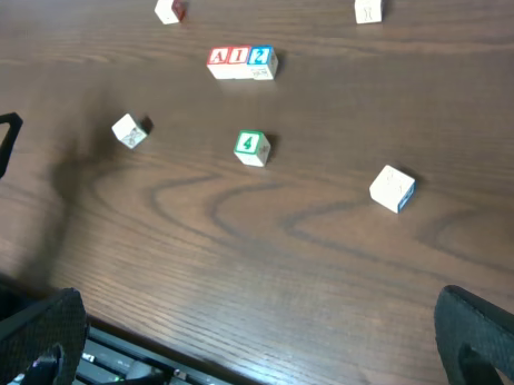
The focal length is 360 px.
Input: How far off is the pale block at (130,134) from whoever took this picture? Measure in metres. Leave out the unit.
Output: 0.495
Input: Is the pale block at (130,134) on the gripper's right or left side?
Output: left
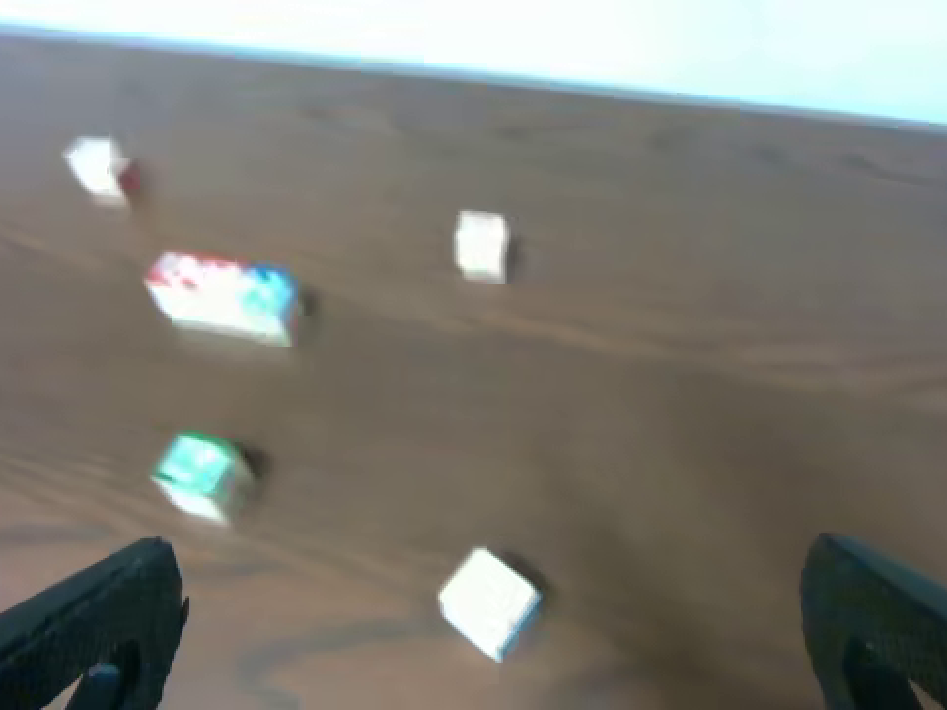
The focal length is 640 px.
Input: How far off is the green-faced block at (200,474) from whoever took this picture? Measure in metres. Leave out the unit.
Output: 0.319
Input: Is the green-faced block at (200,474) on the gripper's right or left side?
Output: left
